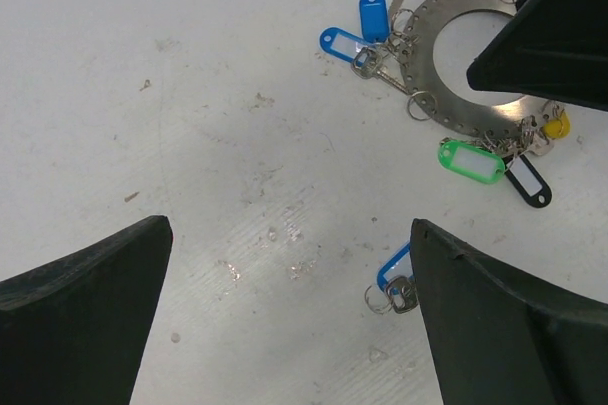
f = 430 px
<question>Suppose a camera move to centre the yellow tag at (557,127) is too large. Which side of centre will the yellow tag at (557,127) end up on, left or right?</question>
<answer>left</answer>
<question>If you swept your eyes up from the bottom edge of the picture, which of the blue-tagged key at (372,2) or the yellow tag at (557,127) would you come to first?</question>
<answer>the yellow tag</answer>
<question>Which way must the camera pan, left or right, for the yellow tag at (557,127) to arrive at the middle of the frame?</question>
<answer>right</answer>
